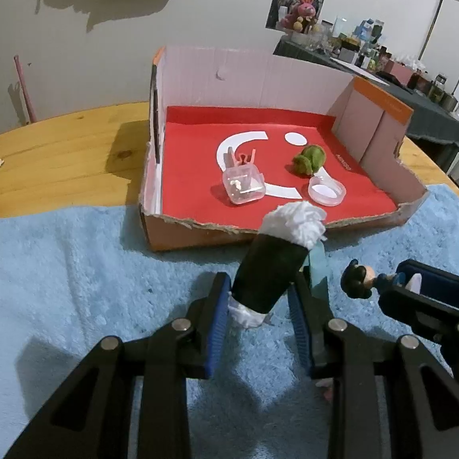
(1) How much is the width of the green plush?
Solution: Looks like 3.0 cm.
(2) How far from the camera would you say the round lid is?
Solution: 25.9 cm, roughly.
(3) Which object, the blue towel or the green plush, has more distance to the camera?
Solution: It's the green plush.
